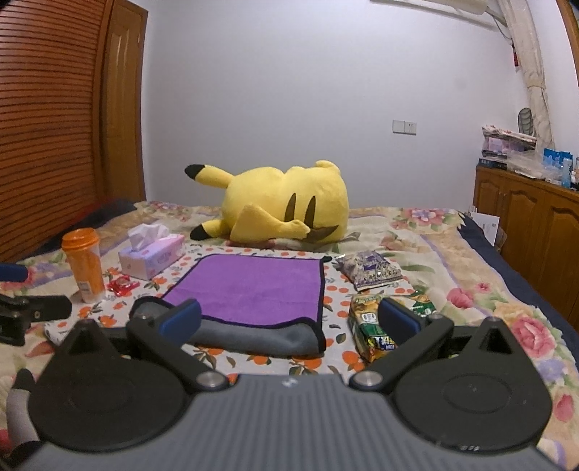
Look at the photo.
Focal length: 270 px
How much farther than the spot at 480,302 is the spot at 483,69 from the camera in m?
=> 0.84 m
Kindly provide the distance between the spot at 483,69 and the spot at 318,266. Answer in m.
=> 2.04 m
At what distance from the camera does the spot at 286,89 appear in m?
=> 1.63 m
How far is the spot at 434,161 beyond the spot at 318,266 as seen from the camera in m?
=> 1.02 m
The spot at 381,83 is how far from the camera in m?
=> 1.52 m
Tell me if the spot at 112,111 is beyond 0.62 m from the camera.
=> Yes
